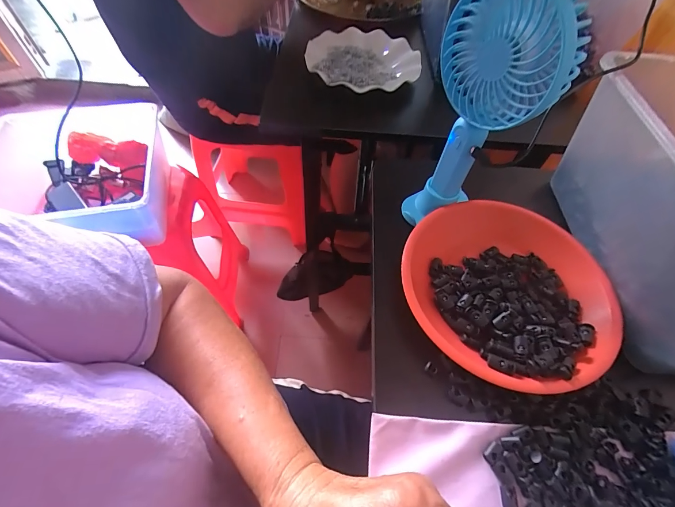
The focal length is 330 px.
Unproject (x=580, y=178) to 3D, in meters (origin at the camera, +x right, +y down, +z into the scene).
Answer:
(0.263, -0.081, 0.353)

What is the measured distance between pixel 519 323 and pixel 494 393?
0.217 feet

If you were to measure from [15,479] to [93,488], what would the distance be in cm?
3.4

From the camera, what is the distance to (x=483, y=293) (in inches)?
12.29

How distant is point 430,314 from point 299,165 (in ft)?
3.824

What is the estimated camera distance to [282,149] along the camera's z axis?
1283 mm

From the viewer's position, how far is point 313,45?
1.770 feet

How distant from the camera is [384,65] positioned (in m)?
0.545

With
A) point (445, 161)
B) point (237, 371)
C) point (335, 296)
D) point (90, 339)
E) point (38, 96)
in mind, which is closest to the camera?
point (90, 339)

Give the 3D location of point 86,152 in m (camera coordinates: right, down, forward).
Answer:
(-0.524, -0.210, 0.678)

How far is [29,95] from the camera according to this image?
1603 millimetres

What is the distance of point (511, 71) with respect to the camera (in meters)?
0.239

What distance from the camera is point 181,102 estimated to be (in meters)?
0.765

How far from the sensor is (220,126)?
81.7cm

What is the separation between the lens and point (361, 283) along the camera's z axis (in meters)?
1.096

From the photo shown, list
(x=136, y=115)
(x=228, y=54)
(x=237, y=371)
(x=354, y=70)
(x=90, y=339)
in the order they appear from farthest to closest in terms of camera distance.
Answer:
(x=228, y=54)
(x=136, y=115)
(x=354, y=70)
(x=237, y=371)
(x=90, y=339)

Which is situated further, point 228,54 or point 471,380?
point 228,54

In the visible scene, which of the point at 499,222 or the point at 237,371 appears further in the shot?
the point at 499,222

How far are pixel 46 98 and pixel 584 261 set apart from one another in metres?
2.276

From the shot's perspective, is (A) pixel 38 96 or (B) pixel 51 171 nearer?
(B) pixel 51 171

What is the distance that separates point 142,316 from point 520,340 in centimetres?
30.9

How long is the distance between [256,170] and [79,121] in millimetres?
765

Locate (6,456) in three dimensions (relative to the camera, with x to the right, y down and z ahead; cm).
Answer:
(-13.9, 8.5, 13.6)
